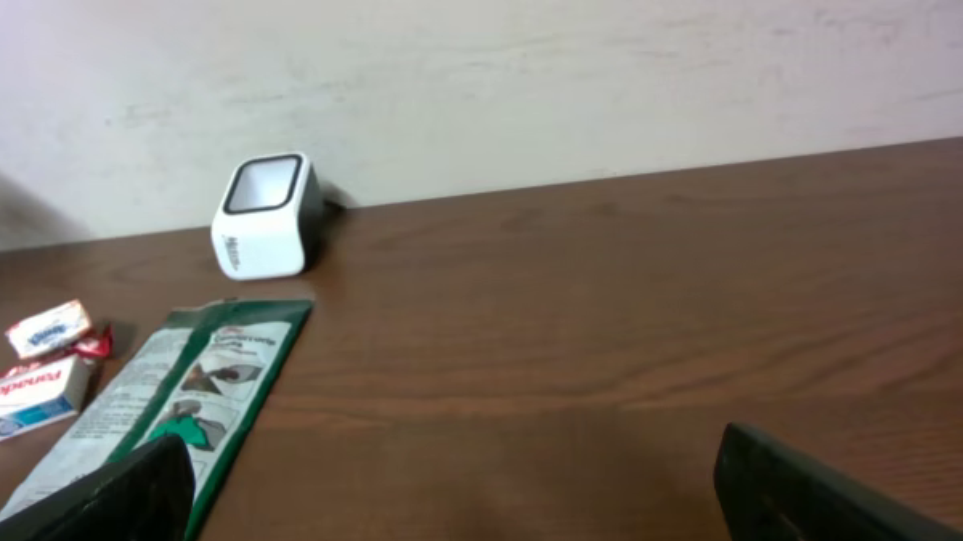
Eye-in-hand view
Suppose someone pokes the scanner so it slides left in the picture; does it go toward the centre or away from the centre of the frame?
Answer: away from the centre
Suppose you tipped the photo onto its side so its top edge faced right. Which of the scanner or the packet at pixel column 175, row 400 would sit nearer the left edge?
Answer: the packet
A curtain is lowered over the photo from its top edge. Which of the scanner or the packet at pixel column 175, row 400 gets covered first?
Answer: the scanner
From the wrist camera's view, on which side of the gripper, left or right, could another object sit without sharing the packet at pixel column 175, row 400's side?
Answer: right
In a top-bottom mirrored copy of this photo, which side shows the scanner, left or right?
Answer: left
